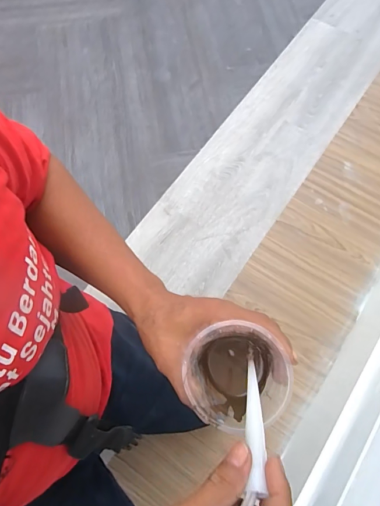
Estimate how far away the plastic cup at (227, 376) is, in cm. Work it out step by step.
Edges: (235, 320), (235, 431)
Actual size ≈ 10.7 cm
Apparent size = 431 - 320 = 111 px
Focal length ≈ 360 px
Distance = focal length × actual size / apparent size = 360 × 10.7 / 111 = 34.7 cm
